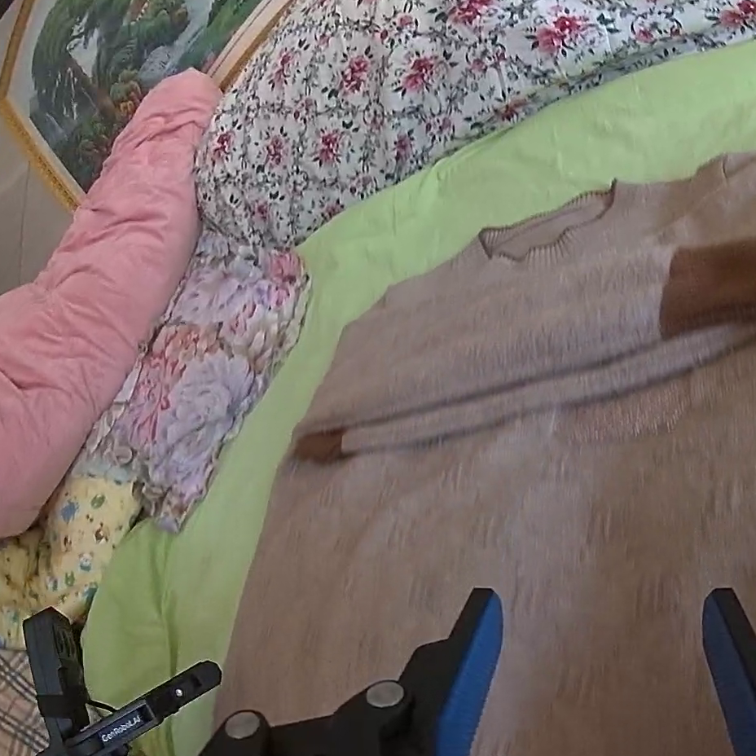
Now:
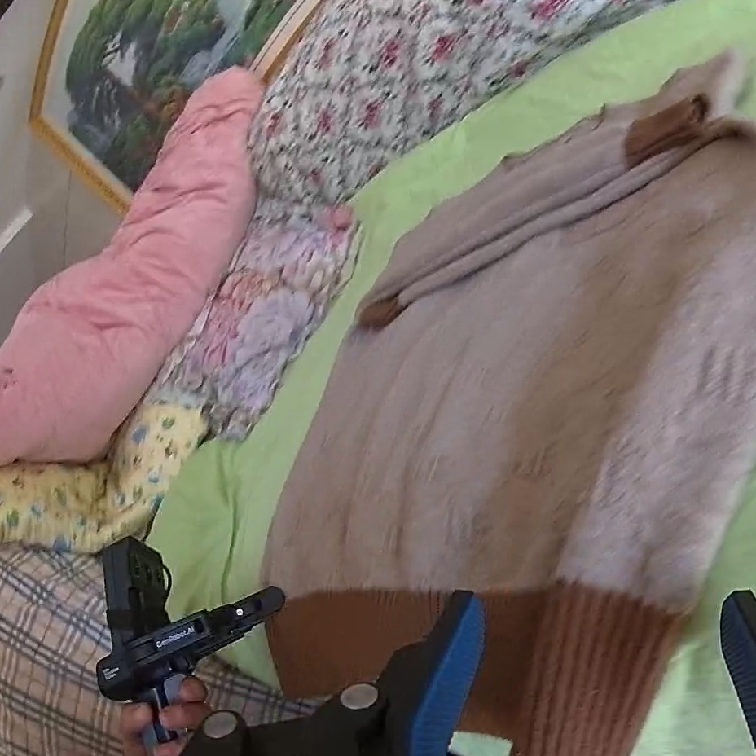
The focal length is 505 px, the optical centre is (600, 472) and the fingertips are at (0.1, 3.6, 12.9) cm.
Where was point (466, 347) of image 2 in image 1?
[435, 576]
